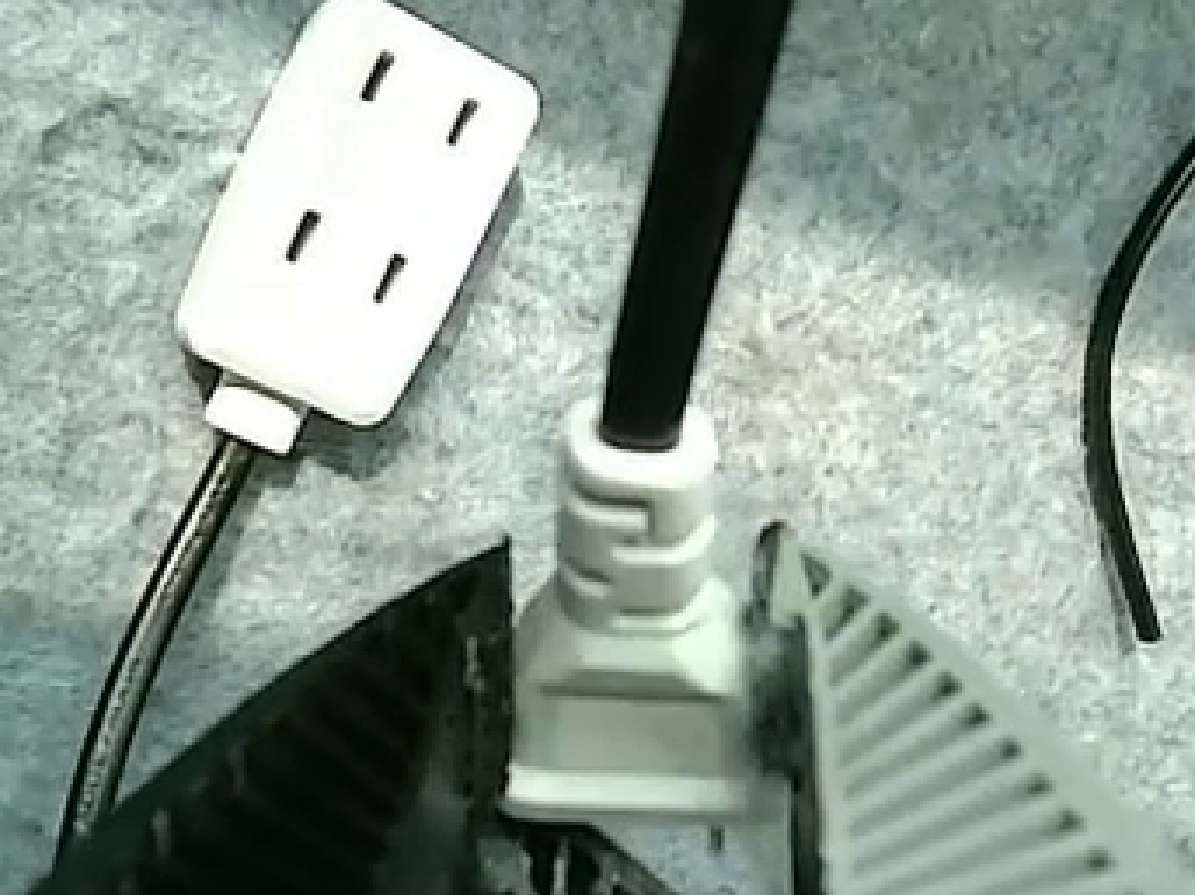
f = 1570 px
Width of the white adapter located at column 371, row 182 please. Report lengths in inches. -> 1.2 inches.
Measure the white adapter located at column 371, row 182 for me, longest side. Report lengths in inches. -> 2.2 inches.
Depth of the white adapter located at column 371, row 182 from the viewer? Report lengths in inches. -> 7.7 inches.
